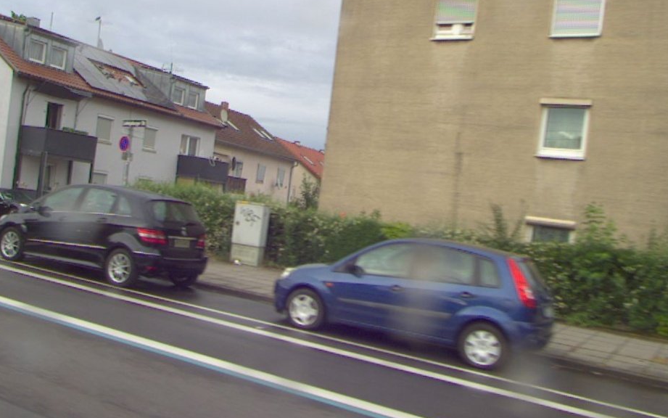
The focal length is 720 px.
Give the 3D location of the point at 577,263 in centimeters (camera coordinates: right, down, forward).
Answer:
(454, 99, 1371)

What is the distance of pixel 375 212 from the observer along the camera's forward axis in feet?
58.3

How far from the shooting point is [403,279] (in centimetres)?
936

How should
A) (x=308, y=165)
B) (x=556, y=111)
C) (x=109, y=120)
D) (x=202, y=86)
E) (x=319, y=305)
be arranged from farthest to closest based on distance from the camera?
1. (x=308, y=165)
2. (x=202, y=86)
3. (x=109, y=120)
4. (x=556, y=111)
5. (x=319, y=305)

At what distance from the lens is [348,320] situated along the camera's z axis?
9597mm

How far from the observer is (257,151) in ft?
167

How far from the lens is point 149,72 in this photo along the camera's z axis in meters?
41.8

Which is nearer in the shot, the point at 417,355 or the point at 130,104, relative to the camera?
the point at 417,355

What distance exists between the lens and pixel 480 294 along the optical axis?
29.1ft

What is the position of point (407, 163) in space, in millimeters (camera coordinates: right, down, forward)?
(1905, -1143, 18777)

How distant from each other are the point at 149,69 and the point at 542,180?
3329 cm

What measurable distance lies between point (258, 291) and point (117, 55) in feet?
109

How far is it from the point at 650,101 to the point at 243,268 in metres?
9.64

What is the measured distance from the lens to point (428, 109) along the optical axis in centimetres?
1859

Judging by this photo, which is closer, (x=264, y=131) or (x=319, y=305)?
(x=319, y=305)

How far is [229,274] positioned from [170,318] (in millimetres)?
5524

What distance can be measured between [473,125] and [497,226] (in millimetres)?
4139

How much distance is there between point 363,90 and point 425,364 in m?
11.9

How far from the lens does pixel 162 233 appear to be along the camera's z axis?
38.1 feet

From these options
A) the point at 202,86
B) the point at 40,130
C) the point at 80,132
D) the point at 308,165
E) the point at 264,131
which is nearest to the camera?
the point at 40,130

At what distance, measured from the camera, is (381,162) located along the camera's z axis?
754 inches

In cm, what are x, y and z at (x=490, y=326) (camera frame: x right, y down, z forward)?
(194, 140, 903)

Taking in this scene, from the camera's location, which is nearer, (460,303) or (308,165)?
(460,303)
